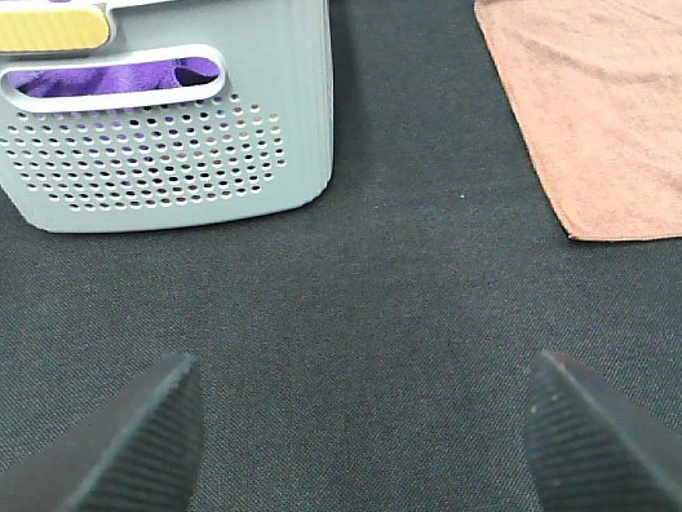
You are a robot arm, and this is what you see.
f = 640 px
### nearer the camera? the spot at pixel [354, 204] or the spot at pixel [203, 370]
Reply in plain English.
The spot at pixel [203, 370] sits closer.

### Tell me how far it is between the spot at pixel [537, 433] and the spot at pixel [537, 287]. Reply in plain English.
Around 32.6 centimetres, point to point.

### Assess if the spot at pixel [417, 100] is at a larger distance from the camera than the spot at pixel [537, 433].
yep

### Tell me: the spot at pixel [537, 287] or the spot at pixel [395, 105], which is nearer the camera? Reply in plain English.
Going with the spot at pixel [537, 287].

### The spot at pixel [417, 100] to the spot at pixel [354, 204], how far? Reply in plain English.
Straight line: 13.4 centimetres.

### how far away is the spot at pixel [395, 105] from the spot at pixel [203, 370]
Reply in plain English.
About 28.2 centimetres apart.

